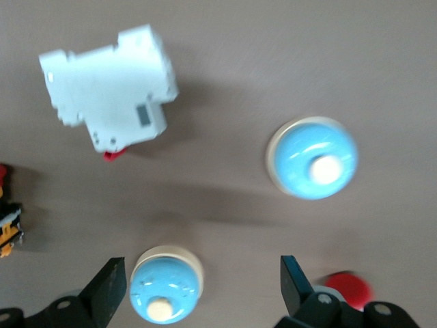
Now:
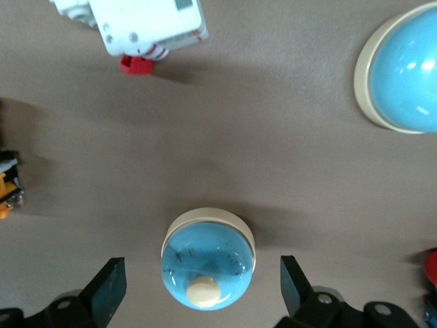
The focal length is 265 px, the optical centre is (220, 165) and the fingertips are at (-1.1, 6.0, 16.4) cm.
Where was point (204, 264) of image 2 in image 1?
[160, 289]
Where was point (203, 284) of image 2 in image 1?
[159, 304]
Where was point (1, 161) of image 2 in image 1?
[10, 212]
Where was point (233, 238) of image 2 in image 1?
[183, 269]
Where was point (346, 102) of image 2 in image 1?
[261, 171]
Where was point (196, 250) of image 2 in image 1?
[156, 278]
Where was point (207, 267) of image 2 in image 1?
[163, 291]
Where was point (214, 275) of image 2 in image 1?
[168, 297]
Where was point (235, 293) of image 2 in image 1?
[184, 311]
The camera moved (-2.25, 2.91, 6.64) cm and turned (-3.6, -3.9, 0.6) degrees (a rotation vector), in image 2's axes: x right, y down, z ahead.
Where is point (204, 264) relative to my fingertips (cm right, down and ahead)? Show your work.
Same point in image 1: (160, 289)
Lens distortion: small
Corrected for the turn = (160, 289) rotated by (3.6, 3.9, -0.6) degrees = (181, 268)
Parallax in x = 181 - 204 = -23 px
Pixels from centre = 181 - 220 = -39 px
Depth = (focal length × move right - pixels from centre × move ahead) / parallax = (265 × (-2.25) - (-39) × 6.64) / (-23) = (-596.25 - (-258.96)) / (-23) = -337.29 / (-23) = 14.7 cm
Right of the camera = (x - centre x) × depth / focal length = (204 - 220) × 14.7 / 265 = -0.9 cm
Down from the camera = (y - centre y) × depth / focal length = (264 - 165) × 14.7 / 265 = 5.5 cm
Offset = (right, down, depth) - fingertips = (-0.9, 5.5, 14.7) - (-1.1, 6.0, 16.4) = (0.2, -0.5, -1.7) cm
If I closed now, would that point be between the fingertips? yes
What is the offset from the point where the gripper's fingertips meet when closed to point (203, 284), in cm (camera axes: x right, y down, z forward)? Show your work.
Same point in image 1: (159, 304)
Lens distortion: small
Corrected for the turn = (159, 304) rotated by (3.6, 3.9, -0.6) degrees = (181, 282)
Parallax in x = 181 - 203 = -22 px
Pixels from centre = 181 - 220 = -39 px
Depth = (focal length × move right - pixels from centre × move ahead) / parallax = (265 × (-2.25) - (-39) × 6.64) / (-22) = (-596.25 - (-258.96)) / (-22) = -337.29 / (-22) = 15.3 cm
Right of the camera = (x - centre x) × depth / focal length = (203 - 220) × 15.3 / 265 = -1.0 cm
Down from the camera = (y - centre y) × depth / focal length = (284 - 165) × 15.3 / 265 = 6.9 cm
Offset = (right, down, depth) - fingertips = (-1.0, 6.9, 15.3) - (-1.1, 6.0, 16.4) = (0.1, 0.9, -1.1) cm
If I closed now, would that point be between the fingertips? yes
